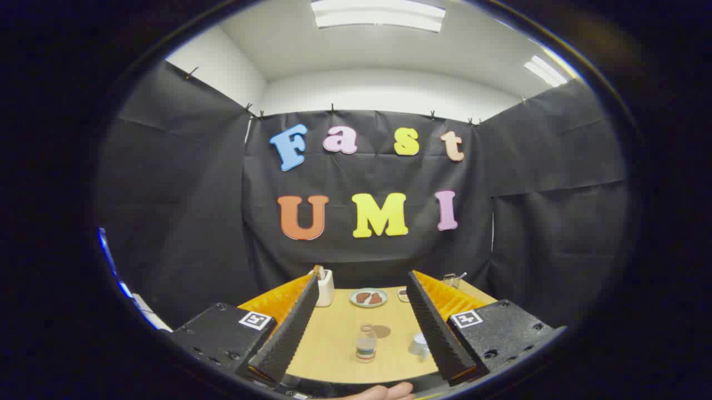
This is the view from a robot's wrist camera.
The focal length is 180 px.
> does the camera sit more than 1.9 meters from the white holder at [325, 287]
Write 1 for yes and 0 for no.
0
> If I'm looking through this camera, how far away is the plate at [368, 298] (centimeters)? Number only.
84.3
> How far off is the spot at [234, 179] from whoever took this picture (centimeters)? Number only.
93.1
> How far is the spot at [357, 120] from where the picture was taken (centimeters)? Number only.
115.9
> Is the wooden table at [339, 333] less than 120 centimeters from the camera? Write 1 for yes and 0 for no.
1
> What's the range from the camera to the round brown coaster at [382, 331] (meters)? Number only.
0.545
